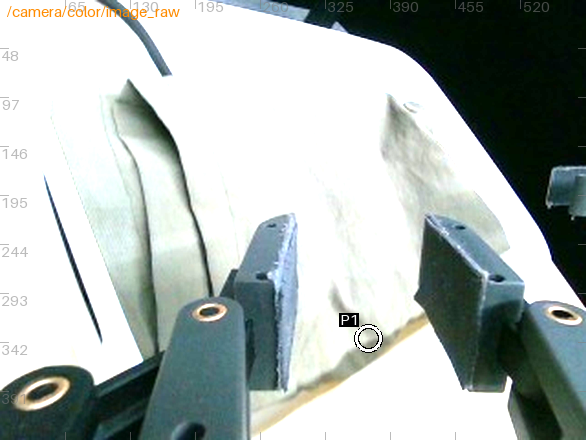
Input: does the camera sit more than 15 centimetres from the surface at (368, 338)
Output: yes
